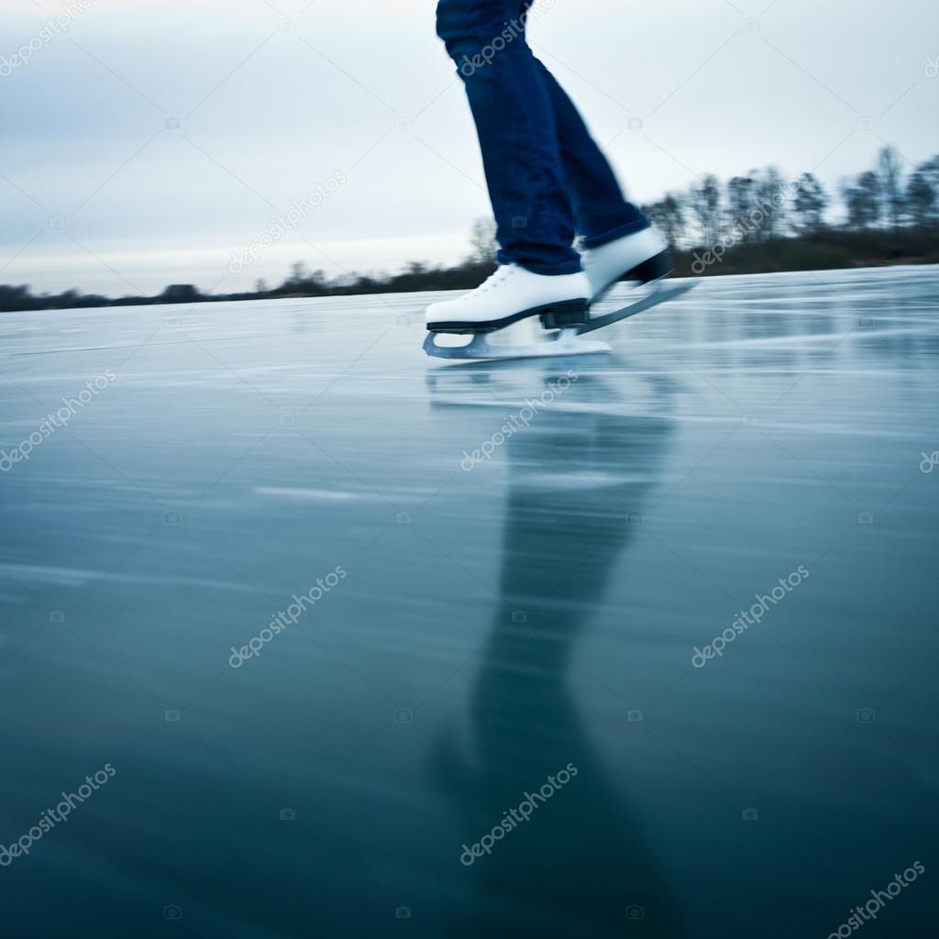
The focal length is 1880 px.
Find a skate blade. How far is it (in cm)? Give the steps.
Position in the image: (513, 351)
Edge pixels: (424, 349), (608, 346)
Size in the image = √((608 - 424)² + (349 - 346)²) = 184 px
Real size ≈ 28.5 cm
Distance = focal length · real size / size in the image = 1880 · 28.5 / 184 = 291.2 cm
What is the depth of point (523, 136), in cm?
276.2
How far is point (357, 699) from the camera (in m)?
1.520
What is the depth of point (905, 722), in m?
1.468
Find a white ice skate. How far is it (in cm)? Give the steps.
Position in the image: (512, 309)
Edge pixels: (427, 327), (589, 305)
Size in the image = √((589 - 427)² + (327 - 305)²) = 163 px
Real size ≈ 24.6 cm
Distance = focal length · real size / size in the image = 1880 · 24.6 / 163 = 283.7 cm
